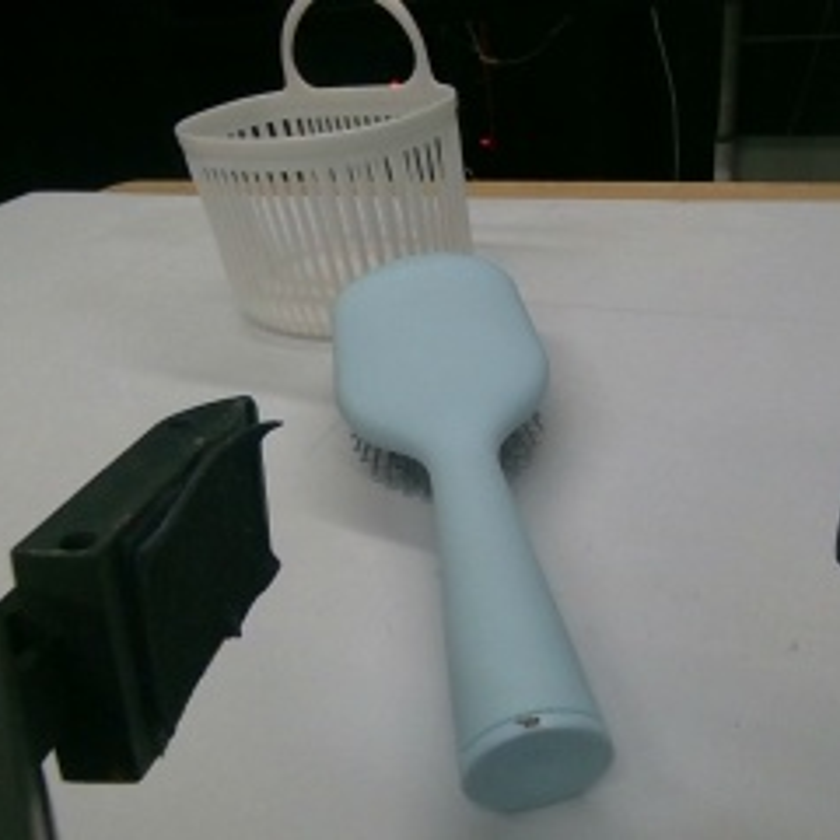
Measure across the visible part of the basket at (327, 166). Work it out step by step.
Physical size ≈ 12.7 cm
Edge pixels: (210, 225), (450, 89)
Apparent size = √((450 − 210)² + (225 − 89)²) = 276 px
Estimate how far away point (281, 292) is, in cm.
34.9
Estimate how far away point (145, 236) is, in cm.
53.4
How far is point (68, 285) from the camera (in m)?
0.466
